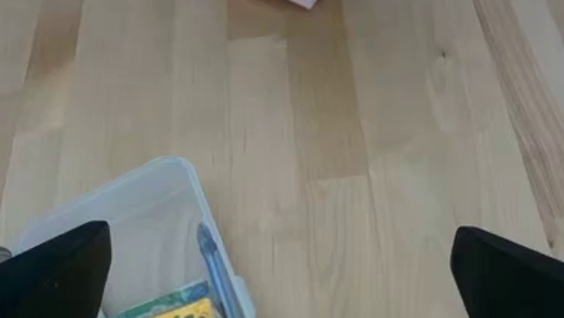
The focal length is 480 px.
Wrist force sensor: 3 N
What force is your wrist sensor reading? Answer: 3 N
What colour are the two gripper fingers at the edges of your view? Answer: The gripper fingers are black.
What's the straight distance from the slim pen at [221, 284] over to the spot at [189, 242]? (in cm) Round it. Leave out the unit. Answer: 4
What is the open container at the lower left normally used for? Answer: It is normally used for holding and storing small items.
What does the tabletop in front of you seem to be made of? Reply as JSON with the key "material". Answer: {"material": "wood"}
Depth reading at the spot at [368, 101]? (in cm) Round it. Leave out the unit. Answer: 35
